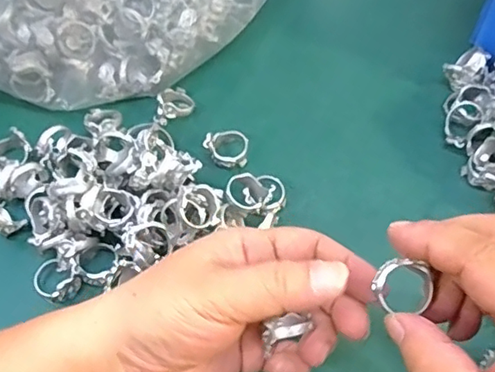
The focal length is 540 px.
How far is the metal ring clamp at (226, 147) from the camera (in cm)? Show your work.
Edge pixels: (202, 144), (249, 144)
Physical span: about 3.1 cm
Span in pixels = 249 - 202 = 47 px
Depth = focal length * physical span / span in pixels = 540 * 3.1 / 47 = 35.6 cm
